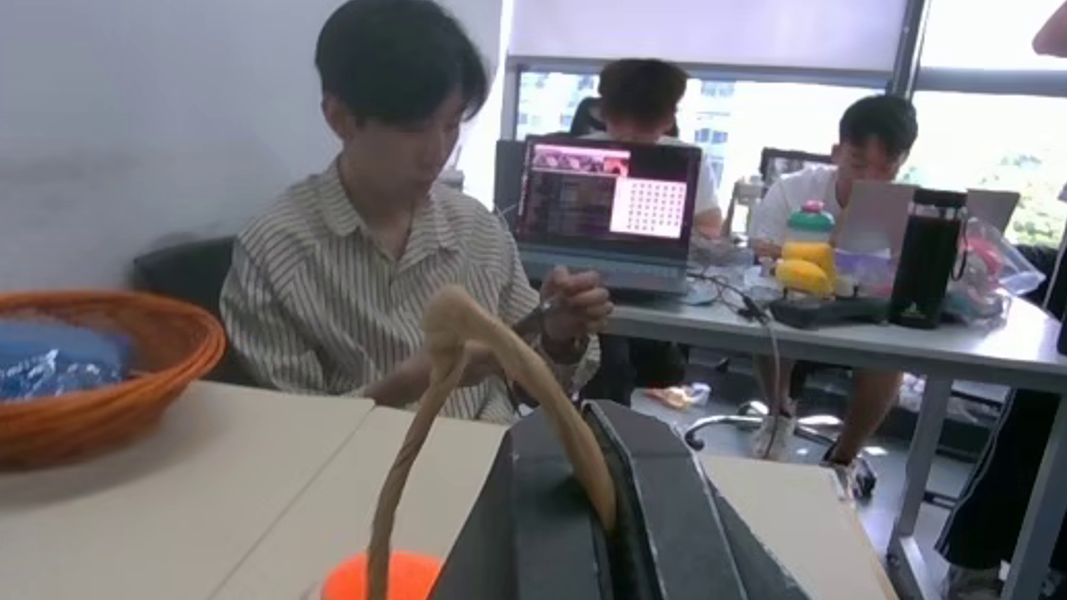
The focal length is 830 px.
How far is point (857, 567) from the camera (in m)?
0.564
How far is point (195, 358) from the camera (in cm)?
69.7
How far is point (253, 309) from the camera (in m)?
1.019
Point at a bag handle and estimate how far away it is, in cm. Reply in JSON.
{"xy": [509, 348], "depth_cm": 8.8}
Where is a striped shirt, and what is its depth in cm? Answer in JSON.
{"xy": [319, 307], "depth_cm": 101.8}
